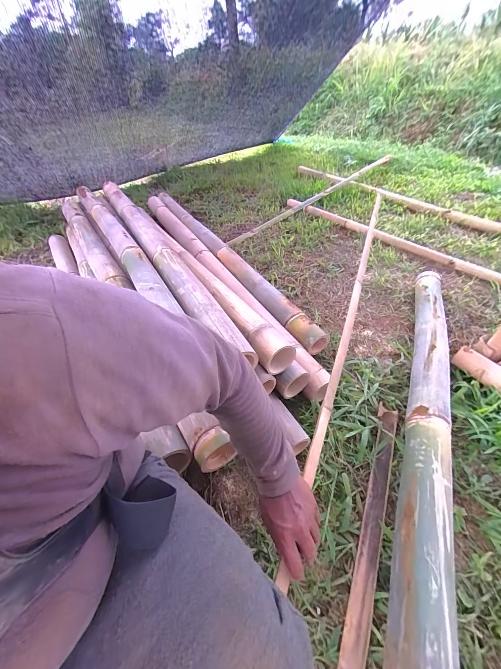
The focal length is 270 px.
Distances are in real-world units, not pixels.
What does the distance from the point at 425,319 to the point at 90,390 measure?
34.39 inches

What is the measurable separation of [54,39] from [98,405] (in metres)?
1.234

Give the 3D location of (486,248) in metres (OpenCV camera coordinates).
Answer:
(1.122, -0.409, 1.278)

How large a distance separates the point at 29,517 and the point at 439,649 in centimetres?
45.9

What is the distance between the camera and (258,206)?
5.902 ft

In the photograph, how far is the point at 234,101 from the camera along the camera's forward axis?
186.0 centimetres

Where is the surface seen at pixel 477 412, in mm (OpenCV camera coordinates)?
(504, 173, 597)

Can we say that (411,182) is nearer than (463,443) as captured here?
No

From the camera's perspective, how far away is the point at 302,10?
4.354ft

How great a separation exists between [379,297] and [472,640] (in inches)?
34.12

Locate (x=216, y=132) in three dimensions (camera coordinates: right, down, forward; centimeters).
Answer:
(-28.6, -167.7, 223.4)

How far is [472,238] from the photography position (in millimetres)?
1359

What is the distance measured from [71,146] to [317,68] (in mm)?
1800

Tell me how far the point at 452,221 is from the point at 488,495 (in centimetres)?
144.8

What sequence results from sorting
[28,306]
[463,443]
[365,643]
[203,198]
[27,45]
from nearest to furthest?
1. [28,306]
2. [365,643]
3. [463,443]
4. [27,45]
5. [203,198]

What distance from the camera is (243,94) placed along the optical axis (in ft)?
5.985

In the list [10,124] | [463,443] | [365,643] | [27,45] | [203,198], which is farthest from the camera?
[203,198]

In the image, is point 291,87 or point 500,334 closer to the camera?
point 500,334

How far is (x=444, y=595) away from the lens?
0.343 meters

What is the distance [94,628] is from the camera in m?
0.198

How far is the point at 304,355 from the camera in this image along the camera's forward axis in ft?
2.510

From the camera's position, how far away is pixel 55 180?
74.40 inches
